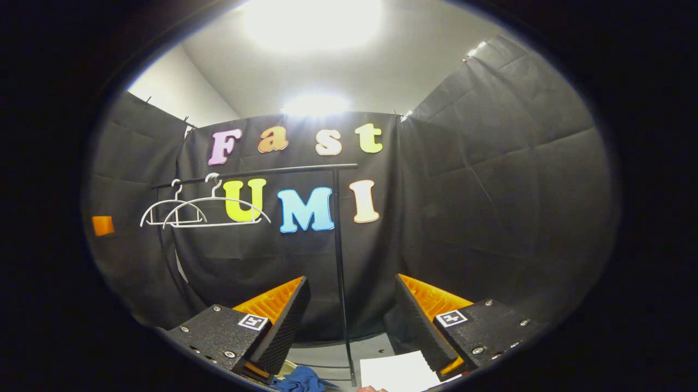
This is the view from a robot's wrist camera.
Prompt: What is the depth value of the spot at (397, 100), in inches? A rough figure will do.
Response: 89 inches, roughly.

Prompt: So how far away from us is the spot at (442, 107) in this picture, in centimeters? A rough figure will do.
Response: 71 centimeters or so.

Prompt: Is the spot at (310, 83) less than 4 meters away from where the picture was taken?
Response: Yes.

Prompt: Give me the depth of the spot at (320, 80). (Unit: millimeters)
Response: Estimated at 1825 millimeters.

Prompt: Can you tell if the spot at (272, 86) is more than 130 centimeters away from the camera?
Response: Yes.

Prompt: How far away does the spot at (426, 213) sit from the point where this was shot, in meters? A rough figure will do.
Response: The camera is 0.84 meters from the spot at (426, 213).

